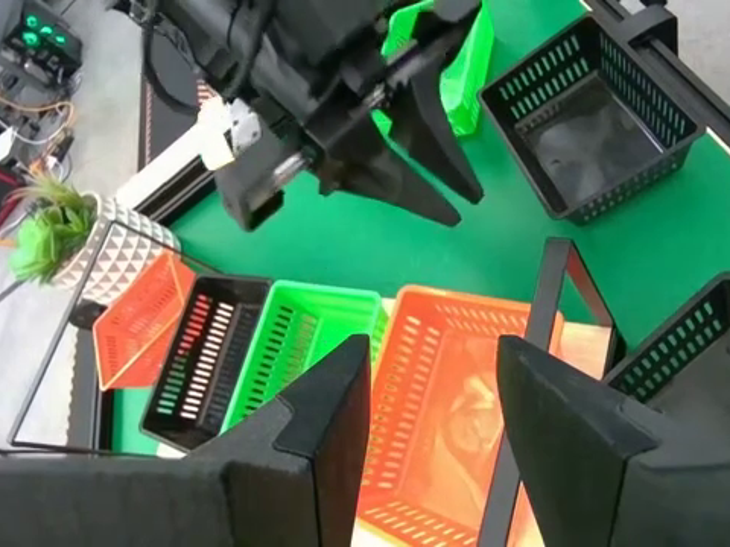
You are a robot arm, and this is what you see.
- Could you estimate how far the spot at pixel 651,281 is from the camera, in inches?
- Roughly 13.9 inches.
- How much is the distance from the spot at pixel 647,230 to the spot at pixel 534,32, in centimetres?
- 26.1 centimetres or so.
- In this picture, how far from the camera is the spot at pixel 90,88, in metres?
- The depth is 4.046 metres.
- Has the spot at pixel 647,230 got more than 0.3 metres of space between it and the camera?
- Yep.
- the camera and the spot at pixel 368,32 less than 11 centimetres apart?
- Nope.
